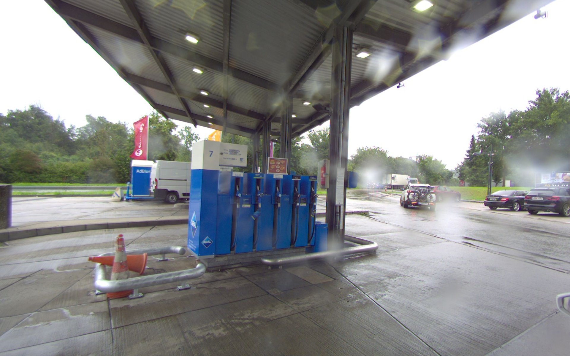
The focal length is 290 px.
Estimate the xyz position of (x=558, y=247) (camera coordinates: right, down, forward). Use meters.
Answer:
(6.74, 1.61, 7.27)

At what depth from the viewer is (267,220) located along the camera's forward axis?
5.26m

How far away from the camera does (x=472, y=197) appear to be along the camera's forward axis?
3169 cm

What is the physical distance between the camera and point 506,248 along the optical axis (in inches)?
273

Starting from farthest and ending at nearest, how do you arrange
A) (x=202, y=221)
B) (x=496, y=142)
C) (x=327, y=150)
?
(x=496, y=142) > (x=327, y=150) > (x=202, y=221)

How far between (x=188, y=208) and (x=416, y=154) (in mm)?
83179

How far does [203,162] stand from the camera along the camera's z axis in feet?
15.0

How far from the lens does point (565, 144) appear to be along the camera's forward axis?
40324mm

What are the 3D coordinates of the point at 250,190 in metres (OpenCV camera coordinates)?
(-0.63, 0.16, 5.03)

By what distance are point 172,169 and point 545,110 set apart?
174 ft

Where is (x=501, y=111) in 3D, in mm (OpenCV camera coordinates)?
(35602, -11066, 48635)

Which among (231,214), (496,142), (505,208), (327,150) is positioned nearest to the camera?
(231,214)

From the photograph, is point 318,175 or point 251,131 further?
point 251,131

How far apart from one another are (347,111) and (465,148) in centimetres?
4823

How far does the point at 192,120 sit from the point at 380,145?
64.4 meters

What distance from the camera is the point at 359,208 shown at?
1380cm

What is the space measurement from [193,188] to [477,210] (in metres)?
18.2

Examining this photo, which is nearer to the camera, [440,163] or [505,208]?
[505,208]

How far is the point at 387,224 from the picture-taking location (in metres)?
9.80

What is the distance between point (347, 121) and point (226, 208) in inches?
133

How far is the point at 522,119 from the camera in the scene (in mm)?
42128

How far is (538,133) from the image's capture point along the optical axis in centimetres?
4372

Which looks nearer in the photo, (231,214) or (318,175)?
(231,214)
